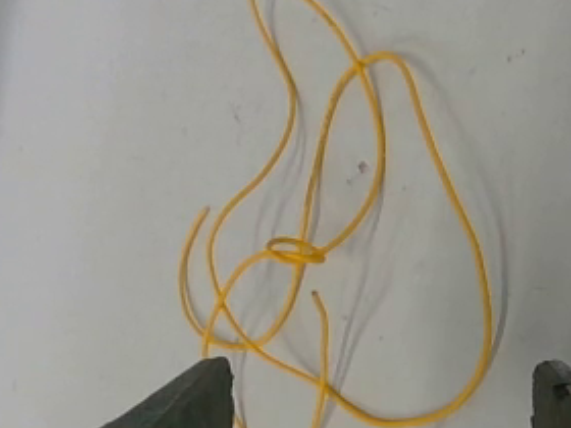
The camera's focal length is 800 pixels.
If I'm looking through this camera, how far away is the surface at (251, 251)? The camera is 28.9 centimeters from the surface at (251, 251).
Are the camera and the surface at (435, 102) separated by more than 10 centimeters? Yes.
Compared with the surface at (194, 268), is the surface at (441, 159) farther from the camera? No.
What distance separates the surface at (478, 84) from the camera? It's about 22.0 centimeters away.
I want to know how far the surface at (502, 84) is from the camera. Close to 21.3 centimeters.
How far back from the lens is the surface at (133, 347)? I'd say 34.4 centimeters.
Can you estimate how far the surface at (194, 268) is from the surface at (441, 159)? My estimate is 12.4 centimeters.
